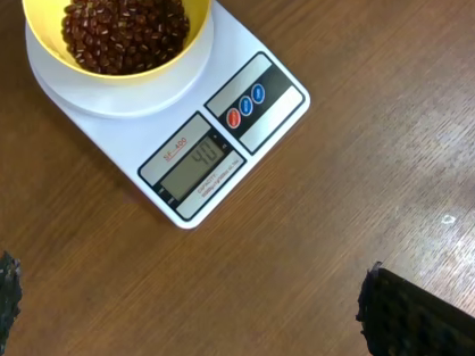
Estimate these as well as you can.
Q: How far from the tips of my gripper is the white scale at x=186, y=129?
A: 20 centimetres.
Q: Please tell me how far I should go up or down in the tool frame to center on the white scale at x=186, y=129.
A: 4 centimetres down.
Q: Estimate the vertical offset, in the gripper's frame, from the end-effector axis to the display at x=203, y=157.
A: 6 centimetres down.
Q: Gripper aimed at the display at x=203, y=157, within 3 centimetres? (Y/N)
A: N.
